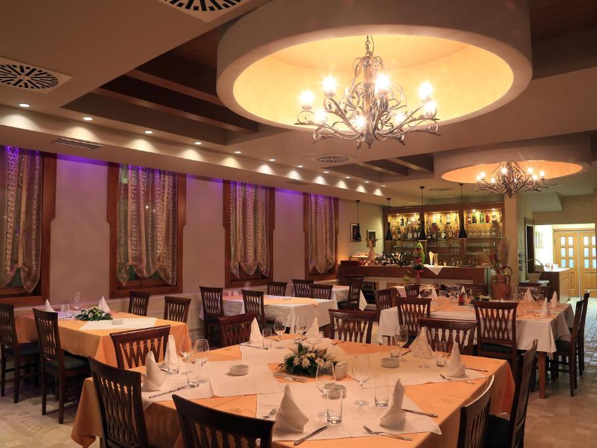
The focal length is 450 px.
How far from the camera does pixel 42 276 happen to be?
18.7 feet

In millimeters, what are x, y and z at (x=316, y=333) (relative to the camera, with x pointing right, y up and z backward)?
(137, -819, -3382)

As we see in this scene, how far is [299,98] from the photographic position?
4.27m

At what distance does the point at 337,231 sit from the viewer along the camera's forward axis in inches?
421

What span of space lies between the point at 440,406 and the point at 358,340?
193 centimetres

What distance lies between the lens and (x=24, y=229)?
5608 mm

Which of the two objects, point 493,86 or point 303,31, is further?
point 493,86

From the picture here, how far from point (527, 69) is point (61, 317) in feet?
16.8

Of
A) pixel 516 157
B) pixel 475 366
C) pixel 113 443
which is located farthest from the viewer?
pixel 516 157

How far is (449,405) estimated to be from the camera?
2.14m

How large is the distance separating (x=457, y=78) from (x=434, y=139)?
148 centimetres

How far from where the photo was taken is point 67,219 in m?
6.00

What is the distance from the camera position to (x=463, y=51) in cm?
385

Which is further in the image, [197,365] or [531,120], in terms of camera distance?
[531,120]

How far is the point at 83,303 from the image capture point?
591cm

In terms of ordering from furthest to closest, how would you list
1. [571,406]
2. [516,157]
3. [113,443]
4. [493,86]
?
[516,157]
[571,406]
[493,86]
[113,443]

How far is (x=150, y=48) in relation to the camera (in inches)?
115

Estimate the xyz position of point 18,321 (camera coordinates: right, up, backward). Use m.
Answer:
(-3.21, -1.11, -5.15)

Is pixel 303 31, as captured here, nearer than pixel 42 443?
Yes

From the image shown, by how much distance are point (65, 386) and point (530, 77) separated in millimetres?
4697

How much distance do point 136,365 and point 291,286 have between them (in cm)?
612

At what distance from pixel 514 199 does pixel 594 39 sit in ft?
25.4

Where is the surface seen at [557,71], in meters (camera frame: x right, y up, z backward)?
(1.95, 1.15, -3.42)
